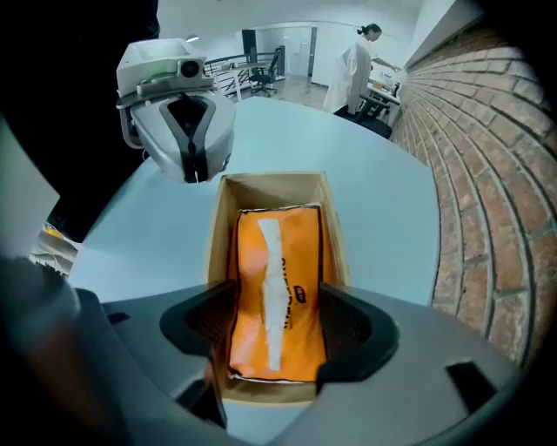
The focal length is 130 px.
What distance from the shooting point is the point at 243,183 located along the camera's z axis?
5.61 inches

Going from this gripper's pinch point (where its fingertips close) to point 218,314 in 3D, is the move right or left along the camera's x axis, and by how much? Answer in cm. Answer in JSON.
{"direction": "left", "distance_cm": 2.6}

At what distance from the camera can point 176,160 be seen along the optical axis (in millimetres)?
63

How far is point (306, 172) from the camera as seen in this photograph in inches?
5.42

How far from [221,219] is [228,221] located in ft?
0.04

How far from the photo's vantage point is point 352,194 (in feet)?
0.73

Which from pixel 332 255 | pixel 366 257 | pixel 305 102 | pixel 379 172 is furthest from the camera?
pixel 305 102

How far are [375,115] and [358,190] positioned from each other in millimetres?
1510

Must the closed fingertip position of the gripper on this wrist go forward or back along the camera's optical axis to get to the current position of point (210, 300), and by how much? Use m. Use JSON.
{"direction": "back", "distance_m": 0.049}

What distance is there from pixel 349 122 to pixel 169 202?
57.6 cm

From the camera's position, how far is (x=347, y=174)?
245mm

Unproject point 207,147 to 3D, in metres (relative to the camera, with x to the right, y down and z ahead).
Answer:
(-0.042, -0.044, 0.071)

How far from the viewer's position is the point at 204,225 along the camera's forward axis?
0.20 metres

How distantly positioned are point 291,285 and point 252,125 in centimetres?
41.4

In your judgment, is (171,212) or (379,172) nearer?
(171,212)

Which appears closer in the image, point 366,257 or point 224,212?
point 224,212

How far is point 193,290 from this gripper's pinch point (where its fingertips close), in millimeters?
62

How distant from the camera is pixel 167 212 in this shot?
217 mm

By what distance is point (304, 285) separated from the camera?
0.307 feet

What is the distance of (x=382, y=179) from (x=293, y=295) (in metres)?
0.31

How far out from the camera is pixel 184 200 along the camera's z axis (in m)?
0.23

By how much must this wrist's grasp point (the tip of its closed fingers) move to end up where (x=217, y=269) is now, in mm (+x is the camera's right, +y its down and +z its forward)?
(-50, -3, 12)

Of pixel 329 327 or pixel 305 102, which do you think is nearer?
pixel 329 327

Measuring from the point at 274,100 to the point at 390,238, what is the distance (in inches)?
24.57

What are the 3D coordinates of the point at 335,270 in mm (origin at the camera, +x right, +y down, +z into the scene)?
(56, 48, 112)

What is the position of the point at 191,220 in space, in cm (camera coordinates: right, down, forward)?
(-14.5, 0.4, 20.8)

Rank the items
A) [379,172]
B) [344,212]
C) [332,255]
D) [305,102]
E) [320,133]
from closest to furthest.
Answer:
1. [332,255]
2. [344,212]
3. [379,172]
4. [320,133]
5. [305,102]
